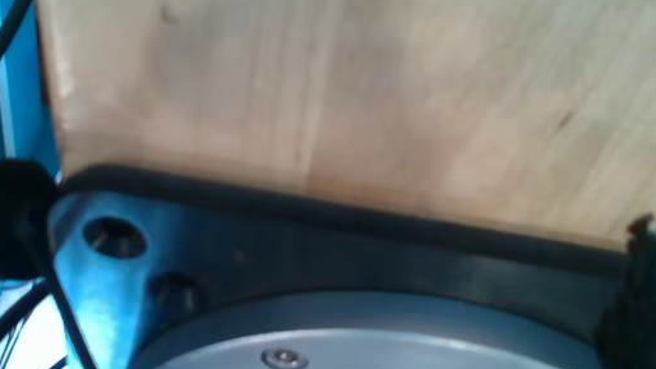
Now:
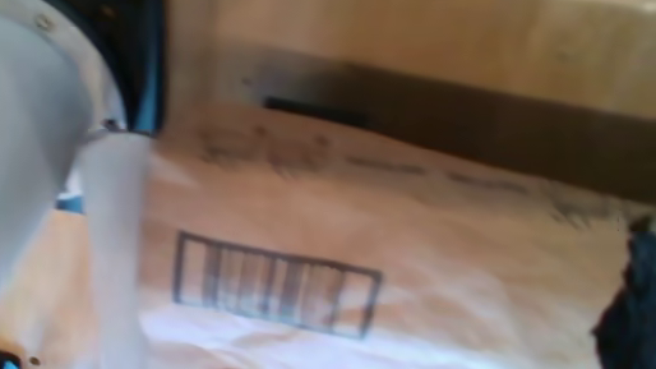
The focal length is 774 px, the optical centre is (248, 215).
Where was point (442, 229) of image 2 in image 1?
out of view
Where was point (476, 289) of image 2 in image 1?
out of view
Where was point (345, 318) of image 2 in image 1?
out of view
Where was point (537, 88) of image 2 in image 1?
out of view
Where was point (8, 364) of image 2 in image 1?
out of view
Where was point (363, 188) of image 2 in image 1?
out of view
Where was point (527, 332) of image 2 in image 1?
out of view
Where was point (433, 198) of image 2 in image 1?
out of view
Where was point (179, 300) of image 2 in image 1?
out of view
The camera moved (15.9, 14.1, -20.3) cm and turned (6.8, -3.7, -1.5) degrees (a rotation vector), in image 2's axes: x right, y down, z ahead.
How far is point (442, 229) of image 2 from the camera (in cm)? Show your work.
Match in image 1: out of view, so can't triangulate
Depth by eye ~ 26.9 cm
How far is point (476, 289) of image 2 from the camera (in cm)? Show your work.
Match in image 1: out of view, so can't triangulate
Depth by eye ~ 27.6 cm
